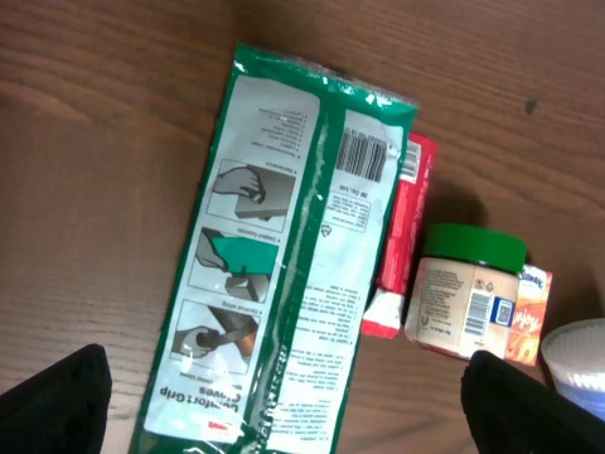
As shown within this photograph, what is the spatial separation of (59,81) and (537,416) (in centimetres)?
29.4

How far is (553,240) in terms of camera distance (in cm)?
35.5

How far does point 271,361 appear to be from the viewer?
0.874ft

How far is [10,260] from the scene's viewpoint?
0.795 ft

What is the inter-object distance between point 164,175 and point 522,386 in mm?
242

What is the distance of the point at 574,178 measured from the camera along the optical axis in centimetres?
36.4

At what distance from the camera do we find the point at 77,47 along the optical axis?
25.7 centimetres

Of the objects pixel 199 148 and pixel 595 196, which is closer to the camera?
pixel 199 148

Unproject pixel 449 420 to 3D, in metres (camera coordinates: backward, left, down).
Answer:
(-0.322, -0.115, 0.152)

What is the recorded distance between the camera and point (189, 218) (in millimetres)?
273

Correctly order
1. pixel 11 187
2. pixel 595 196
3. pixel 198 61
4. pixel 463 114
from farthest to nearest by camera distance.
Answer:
pixel 595 196 → pixel 463 114 → pixel 198 61 → pixel 11 187

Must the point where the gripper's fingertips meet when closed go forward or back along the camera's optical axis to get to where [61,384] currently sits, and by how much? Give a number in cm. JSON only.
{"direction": "back", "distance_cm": 2.1}

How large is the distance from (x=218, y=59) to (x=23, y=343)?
221mm

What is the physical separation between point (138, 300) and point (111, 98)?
132 millimetres

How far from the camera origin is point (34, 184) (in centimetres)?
24.7

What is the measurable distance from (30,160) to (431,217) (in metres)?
0.28

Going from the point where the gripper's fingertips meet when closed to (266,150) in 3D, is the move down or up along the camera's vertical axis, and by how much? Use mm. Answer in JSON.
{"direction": "up", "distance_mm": 85}

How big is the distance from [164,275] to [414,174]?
192 millimetres

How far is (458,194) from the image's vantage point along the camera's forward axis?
33.1cm

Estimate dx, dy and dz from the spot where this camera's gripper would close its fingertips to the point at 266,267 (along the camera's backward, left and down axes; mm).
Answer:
(-171, 20, -7)

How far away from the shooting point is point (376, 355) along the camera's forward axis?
0.31 metres

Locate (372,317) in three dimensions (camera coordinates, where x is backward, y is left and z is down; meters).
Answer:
(-0.296, -0.050, 0.065)

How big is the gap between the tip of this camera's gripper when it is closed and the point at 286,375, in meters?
0.19

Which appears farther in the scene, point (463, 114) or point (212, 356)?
point (463, 114)

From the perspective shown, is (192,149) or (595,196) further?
(595,196)

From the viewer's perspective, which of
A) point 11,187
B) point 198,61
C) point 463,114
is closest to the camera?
point 11,187

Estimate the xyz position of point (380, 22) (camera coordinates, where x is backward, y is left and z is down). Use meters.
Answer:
(-0.317, -0.060, -0.158)
